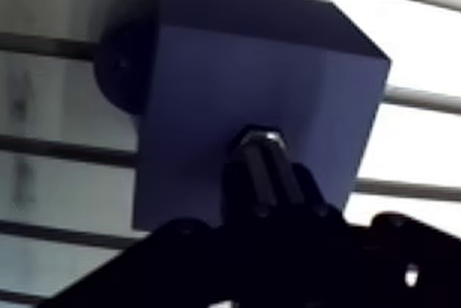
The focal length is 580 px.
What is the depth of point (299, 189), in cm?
14.9
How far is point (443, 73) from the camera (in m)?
0.248
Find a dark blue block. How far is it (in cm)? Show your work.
Location: (268, 62)
Edges: (148, 102), (369, 131)
Span in pixels = √((369 - 148)² + (131 - 102)²) = 223 px
Actual span ≈ 7.3 cm
Depth = focal length · actual span / span in pixels = 580 · 7.3 / 223 = 19.0 cm
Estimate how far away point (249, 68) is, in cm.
17.4
